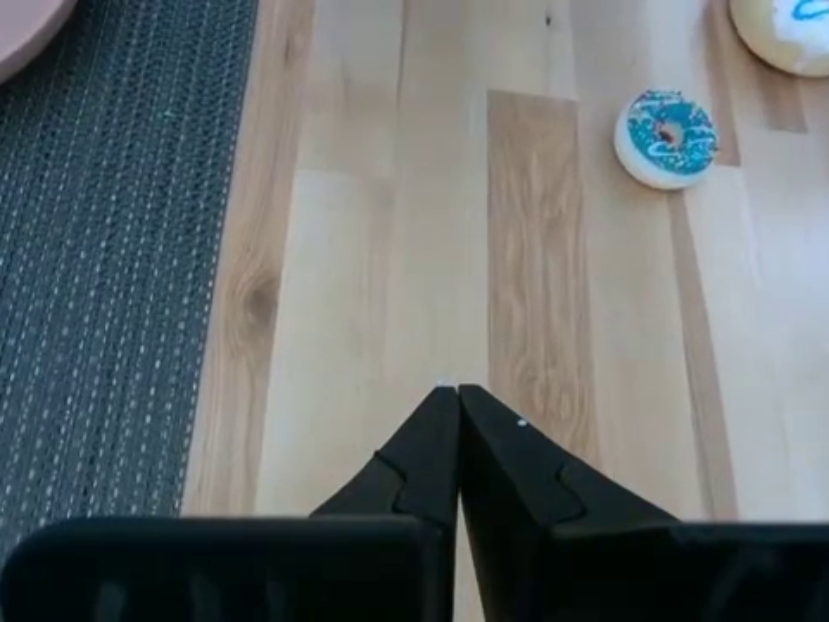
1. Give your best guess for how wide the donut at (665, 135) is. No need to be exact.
Somewhere near 2 in.
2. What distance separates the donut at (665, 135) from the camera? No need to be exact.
Looks like 10 in.
